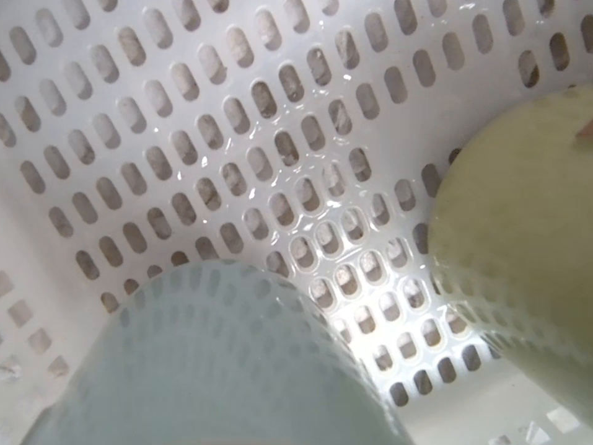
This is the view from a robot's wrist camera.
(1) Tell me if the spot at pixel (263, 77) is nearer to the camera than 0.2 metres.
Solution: Yep.
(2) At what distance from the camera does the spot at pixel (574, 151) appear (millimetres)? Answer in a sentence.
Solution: Measured from the camera, the spot at pixel (574, 151) is 107 millimetres away.
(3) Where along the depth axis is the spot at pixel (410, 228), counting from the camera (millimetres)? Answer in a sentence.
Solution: From where the picture was taken, the spot at pixel (410, 228) is about 148 millimetres away.
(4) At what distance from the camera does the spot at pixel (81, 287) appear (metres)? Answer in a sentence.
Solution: The spot at pixel (81, 287) sits 0.129 metres from the camera.
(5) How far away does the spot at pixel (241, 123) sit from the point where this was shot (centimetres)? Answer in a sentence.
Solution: The range from the camera to the spot at pixel (241, 123) is 13.1 centimetres.
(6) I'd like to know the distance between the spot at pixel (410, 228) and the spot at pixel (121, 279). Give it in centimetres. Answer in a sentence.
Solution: The straight-line distance between the spot at pixel (410, 228) and the spot at pixel (121, 279) is 9.8 centimetres.
